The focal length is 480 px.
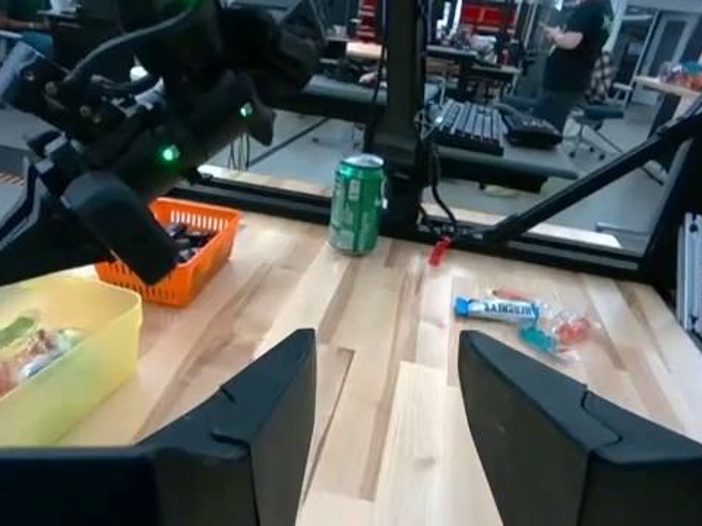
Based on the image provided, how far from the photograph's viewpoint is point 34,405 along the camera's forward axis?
290mm

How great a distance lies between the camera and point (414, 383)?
1.372 feet

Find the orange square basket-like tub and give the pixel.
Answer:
(173, 240)

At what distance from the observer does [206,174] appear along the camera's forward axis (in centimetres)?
78.7

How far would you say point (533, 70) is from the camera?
364.5 cm

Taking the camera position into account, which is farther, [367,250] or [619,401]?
[367,250]

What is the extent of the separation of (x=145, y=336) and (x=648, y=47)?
5138 millimetres

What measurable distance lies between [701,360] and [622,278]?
18.0 cm

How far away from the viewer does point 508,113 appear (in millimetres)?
1313

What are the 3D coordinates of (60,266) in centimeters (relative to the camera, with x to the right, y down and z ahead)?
(-17.9, 0.2, 28.8)

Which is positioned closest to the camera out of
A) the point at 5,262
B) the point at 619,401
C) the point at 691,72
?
the point at 5,262

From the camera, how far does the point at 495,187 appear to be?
97.2 cm

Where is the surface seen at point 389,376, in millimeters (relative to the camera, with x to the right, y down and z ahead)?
(35, 102, 424)

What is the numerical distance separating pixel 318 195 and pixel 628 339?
47.9 cm

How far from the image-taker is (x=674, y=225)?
61.6 cm

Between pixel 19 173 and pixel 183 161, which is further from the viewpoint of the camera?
pixel 19 173

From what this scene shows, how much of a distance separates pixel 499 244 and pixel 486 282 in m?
0.092

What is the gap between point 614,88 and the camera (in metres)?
4.333
